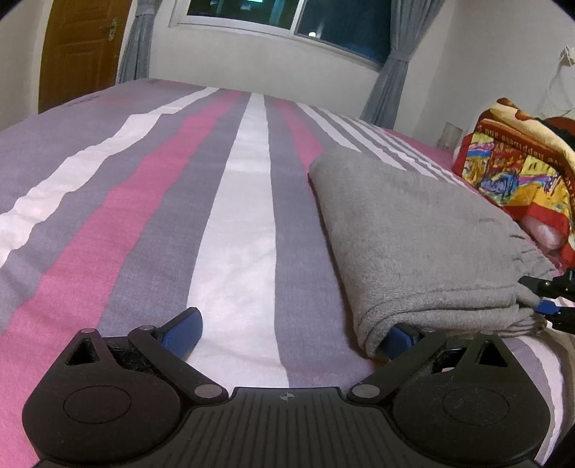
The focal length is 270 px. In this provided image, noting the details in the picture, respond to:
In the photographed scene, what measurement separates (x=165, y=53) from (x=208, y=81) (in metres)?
0.394

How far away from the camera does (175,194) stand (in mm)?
222

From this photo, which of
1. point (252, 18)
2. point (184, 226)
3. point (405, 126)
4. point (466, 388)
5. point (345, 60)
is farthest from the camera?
point (405, 126)

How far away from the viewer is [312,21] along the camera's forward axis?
1.428 metres

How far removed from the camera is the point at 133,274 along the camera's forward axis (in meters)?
0.144

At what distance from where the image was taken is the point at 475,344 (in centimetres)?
7.2

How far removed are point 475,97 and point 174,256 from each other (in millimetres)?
2115

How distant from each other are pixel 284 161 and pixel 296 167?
0.022 metres

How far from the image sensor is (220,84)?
5.097ft

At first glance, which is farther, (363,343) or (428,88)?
(428,88)

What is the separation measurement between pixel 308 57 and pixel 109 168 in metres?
1.895

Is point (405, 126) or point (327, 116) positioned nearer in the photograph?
point (327, 116)

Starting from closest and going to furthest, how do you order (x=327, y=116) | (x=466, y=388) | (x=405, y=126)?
(x=466, y=388) → (x=327, y=116) → (x=405, y=126)

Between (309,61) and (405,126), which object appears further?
(405,126)

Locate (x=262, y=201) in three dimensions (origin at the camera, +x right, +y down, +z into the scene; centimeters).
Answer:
(-2.6, -4.5, 25.2)

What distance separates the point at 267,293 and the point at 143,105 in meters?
0.585

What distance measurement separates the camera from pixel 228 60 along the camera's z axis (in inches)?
57.84

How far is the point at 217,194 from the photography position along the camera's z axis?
9.46 inches

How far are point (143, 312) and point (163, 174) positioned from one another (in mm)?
168

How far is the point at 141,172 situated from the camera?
23.6 centimetres

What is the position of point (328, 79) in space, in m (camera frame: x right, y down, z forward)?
(0.281, -1.254, 1.699)

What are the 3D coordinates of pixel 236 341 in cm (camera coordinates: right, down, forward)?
(-2.8, 4.7, 13.2)

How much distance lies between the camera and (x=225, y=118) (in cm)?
49.8
